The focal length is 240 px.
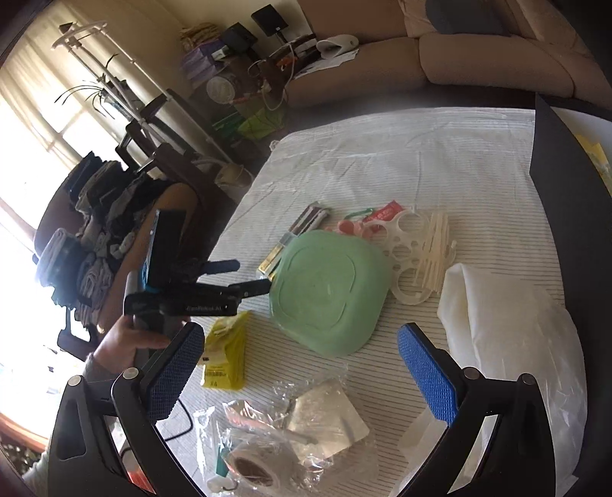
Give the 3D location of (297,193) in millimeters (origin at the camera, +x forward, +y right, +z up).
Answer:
(384, -6, 100)

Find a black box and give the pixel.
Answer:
(562, 180)

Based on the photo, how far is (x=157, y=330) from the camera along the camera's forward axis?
0.665 feet

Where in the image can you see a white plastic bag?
(513, 344)

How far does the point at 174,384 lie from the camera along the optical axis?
2.90 inches

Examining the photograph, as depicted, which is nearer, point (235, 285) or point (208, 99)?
point (235, 285)

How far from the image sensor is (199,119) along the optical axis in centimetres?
101.4

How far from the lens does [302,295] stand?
23.2 cm

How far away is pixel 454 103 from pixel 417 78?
0.155m

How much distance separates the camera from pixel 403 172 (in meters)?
0.291

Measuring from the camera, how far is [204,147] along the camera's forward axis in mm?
1227

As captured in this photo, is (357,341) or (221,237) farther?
(221,237)

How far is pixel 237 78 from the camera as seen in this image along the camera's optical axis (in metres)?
1.191

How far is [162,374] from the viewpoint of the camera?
68 millimetres

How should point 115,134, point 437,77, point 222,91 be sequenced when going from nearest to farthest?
point 437,77 → point 115,134 → point 222,91

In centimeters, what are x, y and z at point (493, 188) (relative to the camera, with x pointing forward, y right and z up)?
(20.6, 23.4, 8.0)

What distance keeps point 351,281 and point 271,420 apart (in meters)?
0.145

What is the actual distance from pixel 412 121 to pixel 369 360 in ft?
1.220

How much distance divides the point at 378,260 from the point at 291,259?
3.66 inches
